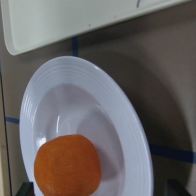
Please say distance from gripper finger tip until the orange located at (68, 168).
52 millimetres.
